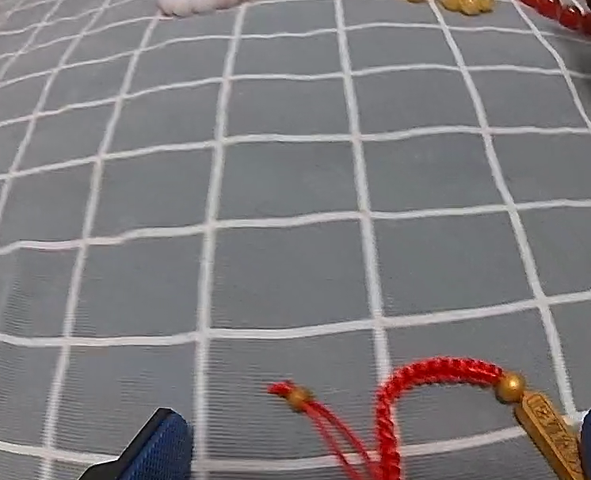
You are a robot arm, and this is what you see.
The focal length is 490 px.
how far away is the point at (171, 220) from the camera in this shot
Measure in cm. Just the number.
16.2
Let me know the depth of the point at (493, 368). Measure in cm. Just the number.
11.7
the depth at the point at (406, 367) in cm? Just the number.
12.1
What's the range from the camera to the point at (169, 186) in cm? Just the number.
17.0
In three-dimensional space, how far apart are the point at (67, 93) and the point at (493, 368) in cm? Just the number.
21.9
Looking at this photo, what's the depth of the point at (514, 64) in cm? Just the number.
19.5
How much more depth does the point at (67, 93) have than the point at (333, 220) in cm? Just the number.
6.0
Say how far the point at (169, 186) is from the point at (406, 367). Measure in cm. Just the number.
10.2
